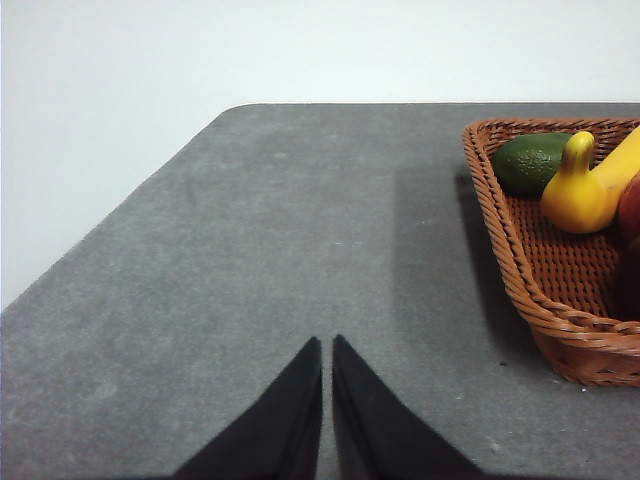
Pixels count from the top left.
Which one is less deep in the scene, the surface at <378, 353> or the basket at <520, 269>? The basket at <520, 269>
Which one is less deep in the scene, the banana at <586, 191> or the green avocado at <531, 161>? The banana
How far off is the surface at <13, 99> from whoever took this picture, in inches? Approximately 29.8 inches
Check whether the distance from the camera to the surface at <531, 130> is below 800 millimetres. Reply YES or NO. YES
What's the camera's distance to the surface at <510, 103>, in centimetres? Approximately 68.7 centimetres
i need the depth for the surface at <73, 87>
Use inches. Approximately 29.3 inches
